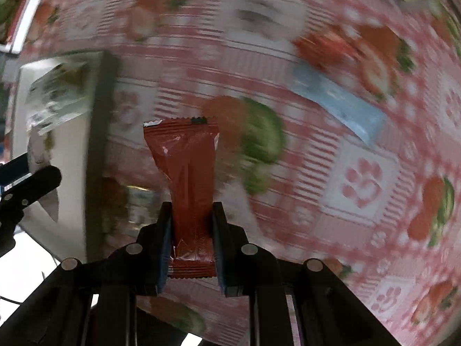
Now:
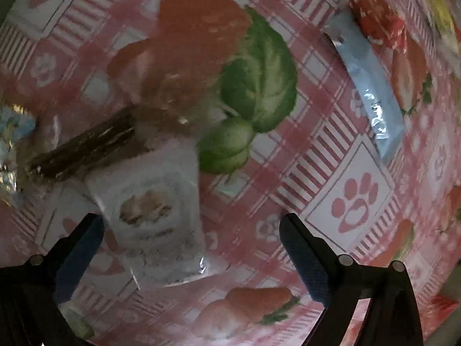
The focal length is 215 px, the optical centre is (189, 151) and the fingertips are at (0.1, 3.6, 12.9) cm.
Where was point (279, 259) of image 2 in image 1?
[316, 236]
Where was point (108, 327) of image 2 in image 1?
[217, 317]
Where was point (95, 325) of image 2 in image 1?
[207, 317]
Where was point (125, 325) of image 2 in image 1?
[229, 310]
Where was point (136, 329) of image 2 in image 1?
[236, 313]
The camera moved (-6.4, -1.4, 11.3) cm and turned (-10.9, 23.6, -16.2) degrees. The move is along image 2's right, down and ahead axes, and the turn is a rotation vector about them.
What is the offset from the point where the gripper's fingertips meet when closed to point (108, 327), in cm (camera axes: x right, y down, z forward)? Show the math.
Match in image 1: (217, 317)
Lens distortion: too large to triangulate
Estimated depth ≈ 14.1 cm
Right of the camera ≈ -7.7 cm
Down from the camera ≈ 16.7 cm
From the fingertips = (right, down, depth) - fingertips = (-7.7, 16.7, 14.1) - (0.1, 3.6, 12.9) = (-7.8, 13.1, 1.2) cm
Would closing now pinch that exact spot? no
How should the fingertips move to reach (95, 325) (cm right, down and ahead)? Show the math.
Match in image 1: (207, 317)
Lens distortion: too large to triangulate
Estimated depth ≈ 14.0 cm
Right of the camera ≈ -9.1 cm
Down from the camera ≈ 16.6 cm
From the fingertips = (right, down, depth) - fingertips = (-9.1, 16.6, 14.0) - (0.1, 3.6, 12.9) = (-9.2, 13.0, 1.1) cm
Would closing now pinch that exact spot? no
